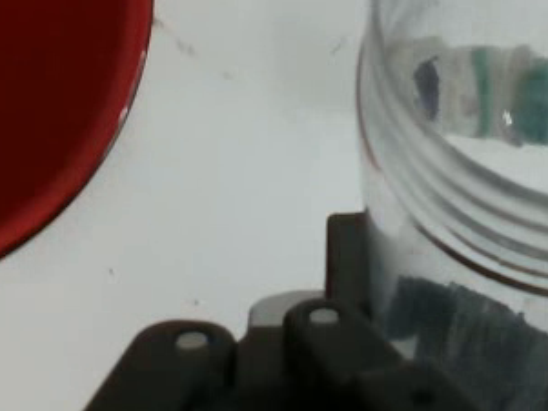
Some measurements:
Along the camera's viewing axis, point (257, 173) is 0.452 m out.
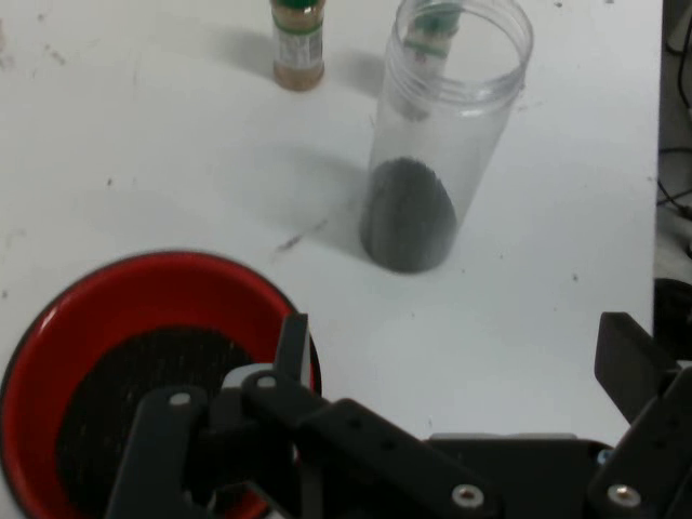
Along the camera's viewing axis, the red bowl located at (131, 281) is 0.358 m out.
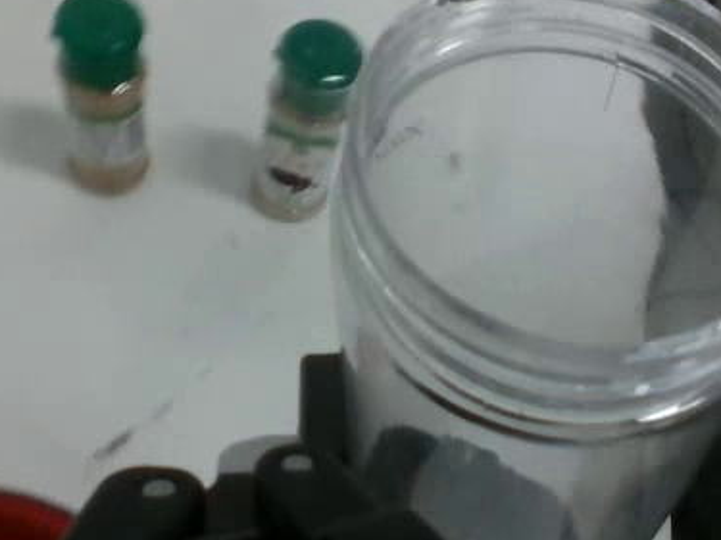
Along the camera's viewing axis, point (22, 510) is 0.399 m out.
